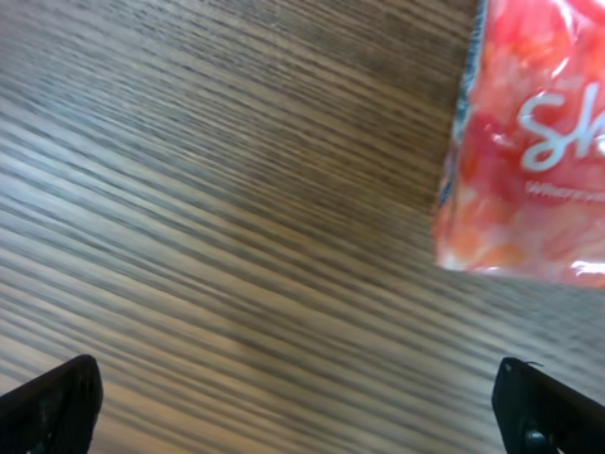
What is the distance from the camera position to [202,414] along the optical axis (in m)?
0.16

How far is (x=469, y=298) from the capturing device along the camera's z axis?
0.402 ft

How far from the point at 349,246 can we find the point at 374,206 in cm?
1.4

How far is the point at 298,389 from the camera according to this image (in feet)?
0.48

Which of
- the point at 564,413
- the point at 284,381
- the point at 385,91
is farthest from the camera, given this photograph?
the point at 284,381

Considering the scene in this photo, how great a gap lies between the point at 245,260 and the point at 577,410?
0.290 feet

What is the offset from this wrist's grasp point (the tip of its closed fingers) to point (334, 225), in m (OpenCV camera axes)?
(0.011, -0.035, 0.022)

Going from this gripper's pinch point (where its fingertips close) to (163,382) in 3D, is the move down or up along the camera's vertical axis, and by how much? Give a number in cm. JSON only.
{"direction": "down", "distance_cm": 2.4}

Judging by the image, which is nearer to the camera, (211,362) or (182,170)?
(182,170)

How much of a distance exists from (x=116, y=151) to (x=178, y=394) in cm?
9.4

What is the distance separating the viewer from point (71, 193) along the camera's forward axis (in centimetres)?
12.4

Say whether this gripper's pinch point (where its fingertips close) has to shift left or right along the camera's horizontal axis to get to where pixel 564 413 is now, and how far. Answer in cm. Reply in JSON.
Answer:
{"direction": "right", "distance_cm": 4.7}

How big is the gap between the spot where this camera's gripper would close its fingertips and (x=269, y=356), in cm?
4.9

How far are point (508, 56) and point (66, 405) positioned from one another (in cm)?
10.6

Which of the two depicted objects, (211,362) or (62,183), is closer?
(62,183)

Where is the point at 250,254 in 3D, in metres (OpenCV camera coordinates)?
(-0.016, 0.008, 0.125)

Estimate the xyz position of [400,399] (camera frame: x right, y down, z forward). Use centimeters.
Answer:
(3.4, 6.0, 14.3)

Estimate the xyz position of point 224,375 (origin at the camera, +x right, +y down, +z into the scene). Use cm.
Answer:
(-2.8, 5.4, 14.8)

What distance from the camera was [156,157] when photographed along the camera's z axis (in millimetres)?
115

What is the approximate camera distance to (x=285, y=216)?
0.12m

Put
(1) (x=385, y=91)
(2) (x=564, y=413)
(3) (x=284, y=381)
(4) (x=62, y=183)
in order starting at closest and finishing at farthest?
(2) (x=564, y=413), (1) (x=385, y=91), (4) (x=62, y=183), (3) (x=284, y=381)

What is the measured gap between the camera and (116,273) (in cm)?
13.4

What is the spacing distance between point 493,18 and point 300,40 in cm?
4.4

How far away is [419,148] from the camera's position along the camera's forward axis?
0.345ft

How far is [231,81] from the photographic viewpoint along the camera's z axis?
0.341 ft

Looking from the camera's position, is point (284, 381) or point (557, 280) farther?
point (284, 381)

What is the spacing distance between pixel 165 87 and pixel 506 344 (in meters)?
0.13
